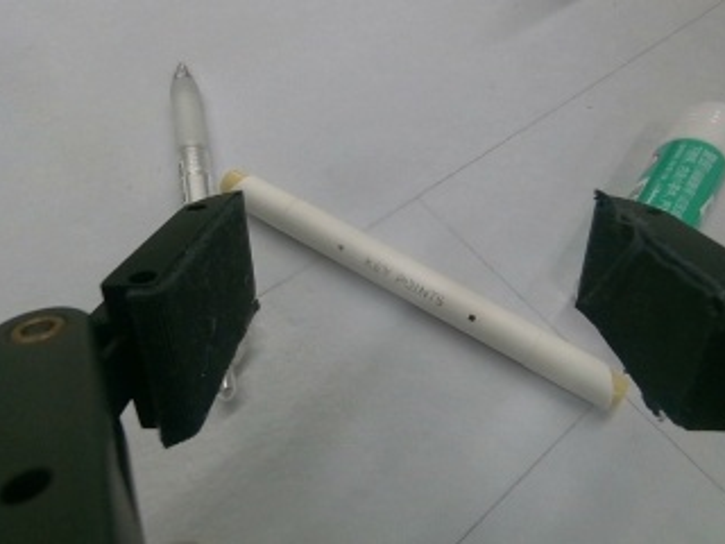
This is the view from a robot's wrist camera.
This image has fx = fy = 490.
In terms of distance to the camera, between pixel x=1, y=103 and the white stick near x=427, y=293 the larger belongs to pixel x=1, y=103.
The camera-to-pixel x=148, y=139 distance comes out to 19.8 centimetres.
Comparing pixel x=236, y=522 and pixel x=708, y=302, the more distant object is pixel x=236, y=522.
